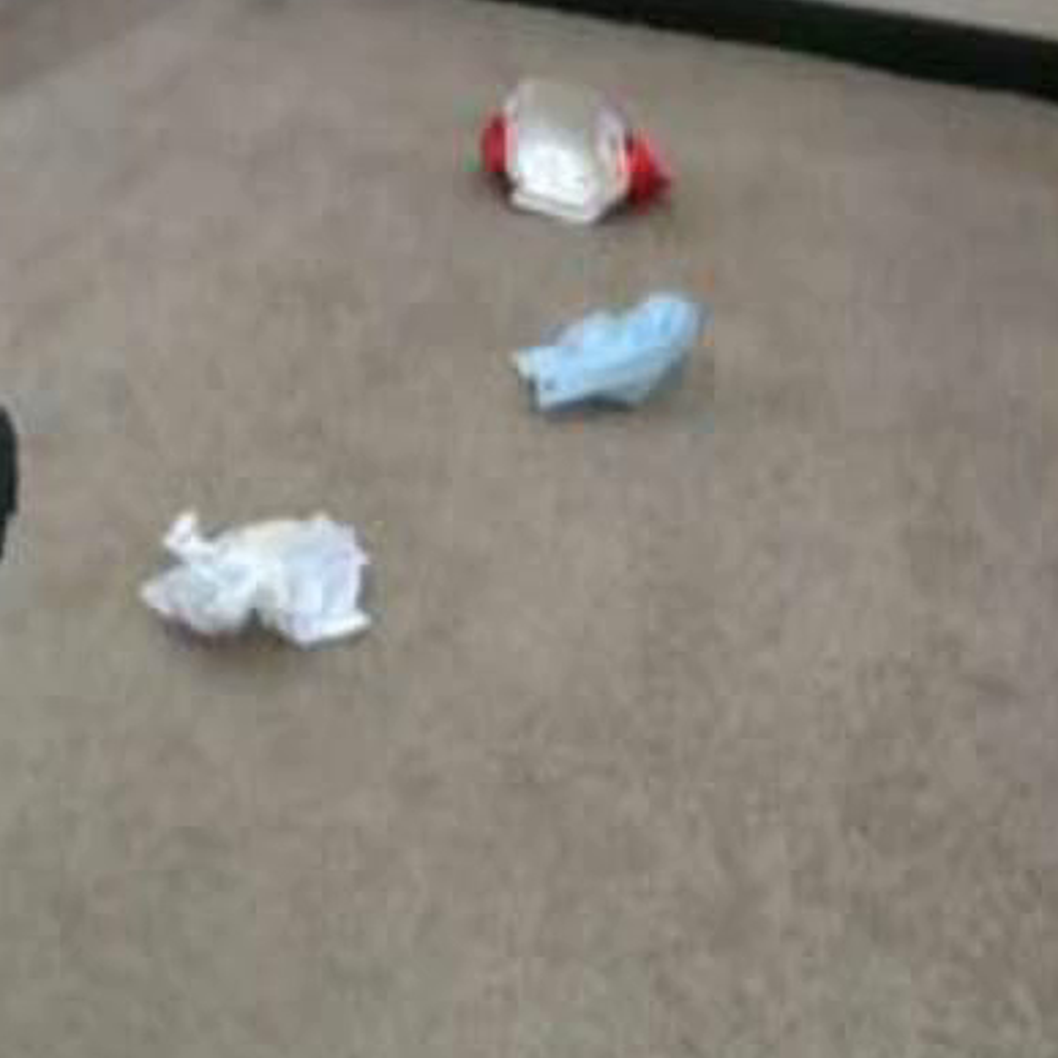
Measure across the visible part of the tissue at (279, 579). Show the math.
Physical size ≈ 10.5 cm
Edge pixels: (148, 577), (366, 581)
Apparent size = √((366 - 148)² + (581 - 577)²) = 218 px
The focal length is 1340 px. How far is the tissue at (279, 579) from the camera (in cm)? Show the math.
Depth = focal length · physical size / apparent size = 1340 · 10.5 / 218 = 64.5 cm
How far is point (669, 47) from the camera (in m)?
1.504
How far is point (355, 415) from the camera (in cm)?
80.8
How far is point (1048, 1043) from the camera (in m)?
0.483
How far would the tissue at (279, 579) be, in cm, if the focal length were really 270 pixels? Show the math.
Depth = focal length · physical size / apparent size = 270 · 10.5 / 218 = 13.0 cm
